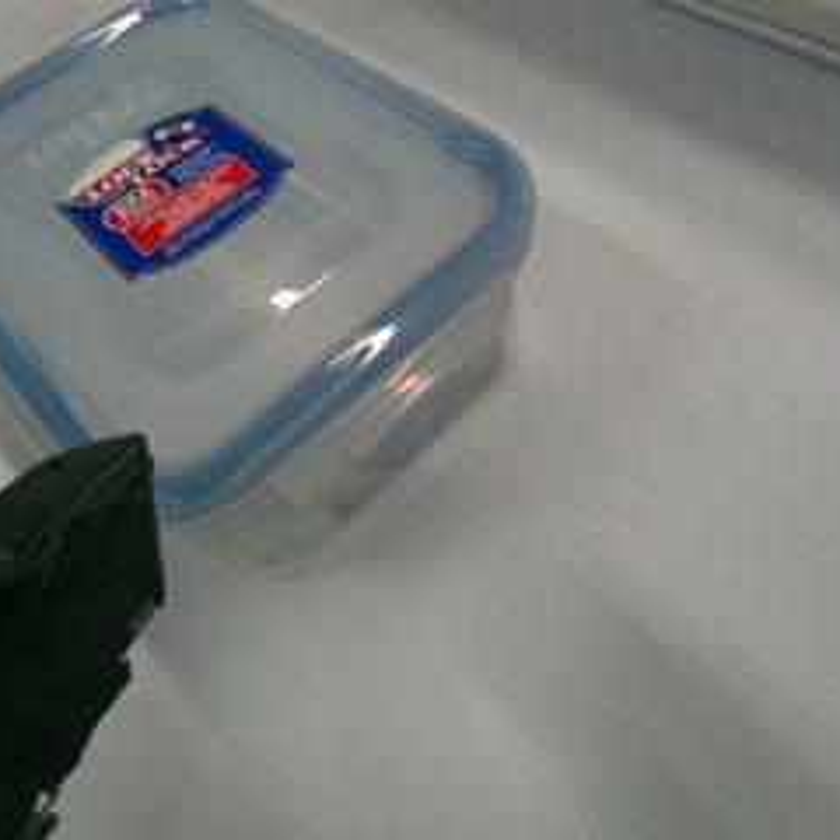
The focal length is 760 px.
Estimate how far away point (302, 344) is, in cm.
12.0
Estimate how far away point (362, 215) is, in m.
0.13
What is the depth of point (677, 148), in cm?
20.1
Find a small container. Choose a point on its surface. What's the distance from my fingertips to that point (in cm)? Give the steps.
Where the fingertips would meet: at (507, 463), depth ~ 11.2 cm
Small container: at (211, 264), depth ~ 12.9 cm
Ahead = object depth - fingertip depth = 12.9 - 11.2 = 1.7 cm
Right of the fingertips ~ -4.9 cm
Down from the fingertips ~ -3.3 cm
Straight-line distance = sqrt(ahead**2 + right**2 + down**2) = sqrt(1.7**2 + (-4.9)**2 + (-3.3)**2) = 6.1 cm
